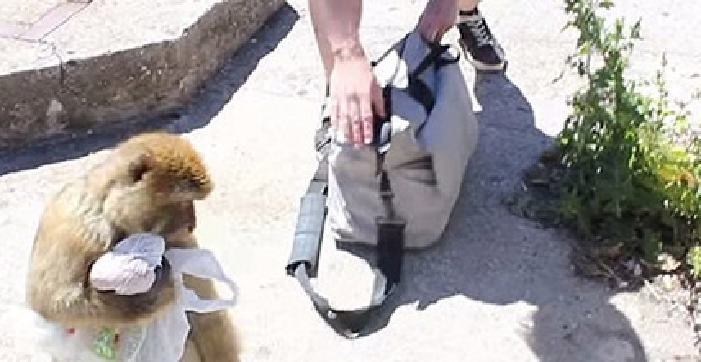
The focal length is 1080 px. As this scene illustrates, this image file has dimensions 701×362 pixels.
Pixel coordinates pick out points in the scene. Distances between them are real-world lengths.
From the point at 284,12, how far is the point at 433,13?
148cm

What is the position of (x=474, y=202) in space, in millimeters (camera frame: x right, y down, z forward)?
(395, 68, 3451)

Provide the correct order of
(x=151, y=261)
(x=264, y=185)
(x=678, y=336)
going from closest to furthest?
(x=151, y=261) → (x=678, y=336) → (x=264, y=185)

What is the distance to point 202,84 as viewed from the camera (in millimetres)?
4141

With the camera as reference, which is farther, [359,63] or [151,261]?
[359,63]

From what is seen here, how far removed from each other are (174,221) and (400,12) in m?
2.57

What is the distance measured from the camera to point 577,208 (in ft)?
10.6

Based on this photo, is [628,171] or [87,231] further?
[628,171]

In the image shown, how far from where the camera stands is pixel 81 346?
2.34 meters

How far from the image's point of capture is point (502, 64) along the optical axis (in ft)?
13.5

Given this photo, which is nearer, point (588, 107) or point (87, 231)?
point (87, 231)

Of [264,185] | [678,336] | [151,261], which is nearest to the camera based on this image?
[151,261]

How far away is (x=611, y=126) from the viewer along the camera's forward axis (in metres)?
3.19

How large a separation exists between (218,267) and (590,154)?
1.35m

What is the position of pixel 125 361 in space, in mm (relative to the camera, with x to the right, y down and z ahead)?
(-498, 398, 2378)

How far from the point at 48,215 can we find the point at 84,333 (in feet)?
0.88

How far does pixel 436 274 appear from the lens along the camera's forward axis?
318cm

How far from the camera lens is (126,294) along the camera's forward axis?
7.23 ft

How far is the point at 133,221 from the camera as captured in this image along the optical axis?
7.33ft

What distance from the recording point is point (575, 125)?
10.8ft

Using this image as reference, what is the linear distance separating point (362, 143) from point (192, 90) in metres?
1.27

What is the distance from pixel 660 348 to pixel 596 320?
189 millimetres

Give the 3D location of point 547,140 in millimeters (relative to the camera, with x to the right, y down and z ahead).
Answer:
(683, -142, 3742)
